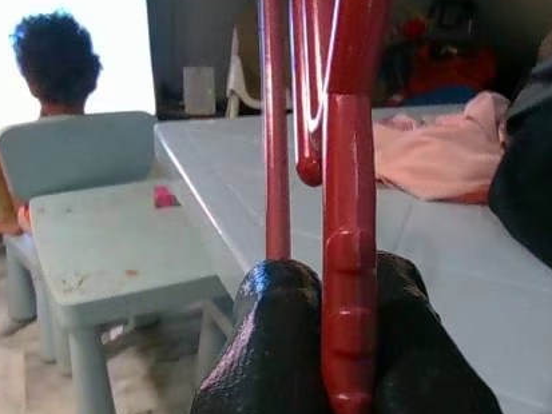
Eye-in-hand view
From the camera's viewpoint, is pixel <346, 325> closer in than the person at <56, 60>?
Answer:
Yes.
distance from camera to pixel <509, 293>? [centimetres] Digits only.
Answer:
32.1
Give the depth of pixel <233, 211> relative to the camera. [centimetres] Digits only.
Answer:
44.7
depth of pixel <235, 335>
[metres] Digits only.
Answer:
0.071
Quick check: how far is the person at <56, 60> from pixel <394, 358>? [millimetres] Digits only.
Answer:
1297
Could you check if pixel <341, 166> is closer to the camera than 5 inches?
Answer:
Yes.
